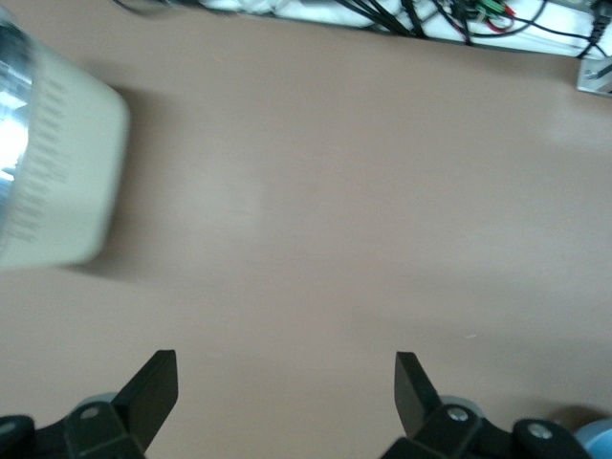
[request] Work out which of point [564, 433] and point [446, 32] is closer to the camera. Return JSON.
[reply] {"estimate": "point [564, 433]"}
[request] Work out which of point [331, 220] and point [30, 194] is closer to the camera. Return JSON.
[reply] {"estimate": "point [30, 194]"}
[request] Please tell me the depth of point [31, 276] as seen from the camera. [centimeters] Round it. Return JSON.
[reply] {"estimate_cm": 53}
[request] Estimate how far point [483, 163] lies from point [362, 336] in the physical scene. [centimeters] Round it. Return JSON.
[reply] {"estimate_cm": 27}
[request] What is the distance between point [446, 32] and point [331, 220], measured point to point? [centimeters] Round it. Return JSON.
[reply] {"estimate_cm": 29}
